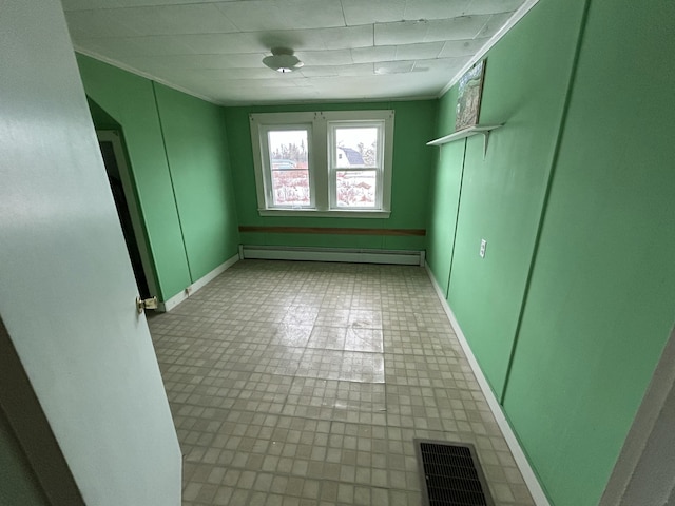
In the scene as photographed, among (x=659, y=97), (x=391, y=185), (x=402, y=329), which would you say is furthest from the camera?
(x=391, y=185)

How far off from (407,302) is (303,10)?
8.81 ft

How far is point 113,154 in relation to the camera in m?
2.66

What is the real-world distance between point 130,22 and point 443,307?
3.36 meters

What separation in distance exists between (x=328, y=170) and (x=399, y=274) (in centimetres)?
184

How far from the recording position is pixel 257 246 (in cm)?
447

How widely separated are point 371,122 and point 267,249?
250 cm

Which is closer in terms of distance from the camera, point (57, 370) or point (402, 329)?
point (57, 370)

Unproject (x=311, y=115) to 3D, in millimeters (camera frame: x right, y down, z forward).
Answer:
(-361, -1923, 3781)

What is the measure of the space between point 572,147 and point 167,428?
6.90ft

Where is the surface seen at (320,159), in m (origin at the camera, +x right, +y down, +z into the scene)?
(-0.25, -1.37, 3.96)

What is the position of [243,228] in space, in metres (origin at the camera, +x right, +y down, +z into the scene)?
(-1.55, -0.41, 4.43)

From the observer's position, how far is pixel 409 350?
230 cm

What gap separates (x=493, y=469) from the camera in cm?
140

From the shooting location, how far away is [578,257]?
1045 millimetres

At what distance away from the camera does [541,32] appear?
132 centimetres

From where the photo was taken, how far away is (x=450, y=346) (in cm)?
234

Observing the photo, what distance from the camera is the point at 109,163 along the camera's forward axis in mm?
2854

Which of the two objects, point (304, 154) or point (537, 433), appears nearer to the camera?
point (537, 433)

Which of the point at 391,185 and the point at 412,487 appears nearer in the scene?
the point at 412,487

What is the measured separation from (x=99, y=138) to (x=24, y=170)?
2.51 metres

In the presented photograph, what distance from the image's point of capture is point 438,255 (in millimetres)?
3336

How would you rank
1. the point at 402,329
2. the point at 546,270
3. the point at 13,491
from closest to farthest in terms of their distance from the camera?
the point at 13,491
the point at 546,270
the point at 402,329
